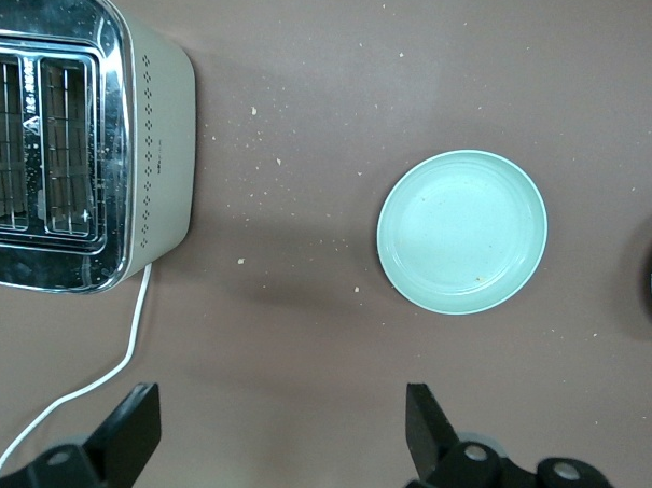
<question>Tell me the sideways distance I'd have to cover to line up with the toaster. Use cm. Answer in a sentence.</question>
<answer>To be in line with the toaster, the fingertips should slide 20.2 cm to the left.</answer>
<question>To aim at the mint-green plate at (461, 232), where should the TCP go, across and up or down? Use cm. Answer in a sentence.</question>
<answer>Aiming the tool tip at the mint-green plate without moving forward requires 19.3 cm to the right and 3.5 cm up.</answer>
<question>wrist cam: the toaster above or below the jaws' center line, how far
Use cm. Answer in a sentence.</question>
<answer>In the gripper frame, the vertical correction needed to align with the toaster is 13.8 cm up.</answer>
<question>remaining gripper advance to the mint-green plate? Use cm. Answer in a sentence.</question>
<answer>Ignoring sideways offset, the mint-green plate is ahead of the fingertips along the tool axis by 34.8 cm.</answer>
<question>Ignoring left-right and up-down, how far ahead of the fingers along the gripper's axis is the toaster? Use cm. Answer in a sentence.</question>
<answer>Projected onto the approach axis, the distance from the fingertips to the toaster comes to 19.7 cm.</answer>
